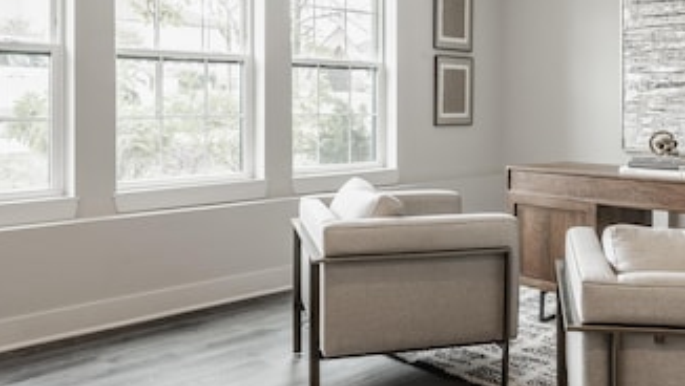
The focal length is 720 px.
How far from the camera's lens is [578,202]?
3557 mm

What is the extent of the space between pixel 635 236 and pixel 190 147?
302 cm

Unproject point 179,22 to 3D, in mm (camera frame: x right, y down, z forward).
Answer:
(-920, -997, 4324)

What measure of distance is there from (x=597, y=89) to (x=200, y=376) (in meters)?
3.56

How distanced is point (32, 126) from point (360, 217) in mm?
1991

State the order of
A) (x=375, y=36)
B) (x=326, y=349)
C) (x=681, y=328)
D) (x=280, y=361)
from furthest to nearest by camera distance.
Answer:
(x=375, y=36)
(x=280, y=361)
(x=326, y=349)
(x=681, y=328)

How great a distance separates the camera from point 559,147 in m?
5.60

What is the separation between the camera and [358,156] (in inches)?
207

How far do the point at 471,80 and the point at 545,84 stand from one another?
1.98 feet

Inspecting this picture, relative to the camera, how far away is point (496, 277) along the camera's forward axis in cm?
277

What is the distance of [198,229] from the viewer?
4.34 metres

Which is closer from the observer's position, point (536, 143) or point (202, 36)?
point (202, 36)

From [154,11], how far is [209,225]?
1252 mm

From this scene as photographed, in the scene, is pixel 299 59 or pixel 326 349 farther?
pixel 299 59

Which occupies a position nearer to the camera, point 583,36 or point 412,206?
point 412,206

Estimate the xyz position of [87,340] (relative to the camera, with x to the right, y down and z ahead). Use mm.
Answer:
(-1208, 707, 3837)

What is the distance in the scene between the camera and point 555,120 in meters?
5.60

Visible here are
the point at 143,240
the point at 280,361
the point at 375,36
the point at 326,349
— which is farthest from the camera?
the point at 375,36

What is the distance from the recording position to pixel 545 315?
3.79m

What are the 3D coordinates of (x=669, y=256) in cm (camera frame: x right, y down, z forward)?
(91, 18, 190)

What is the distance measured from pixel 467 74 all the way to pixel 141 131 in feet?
8.65

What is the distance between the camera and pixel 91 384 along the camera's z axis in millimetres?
3241

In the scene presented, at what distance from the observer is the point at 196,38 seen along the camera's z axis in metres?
4.39
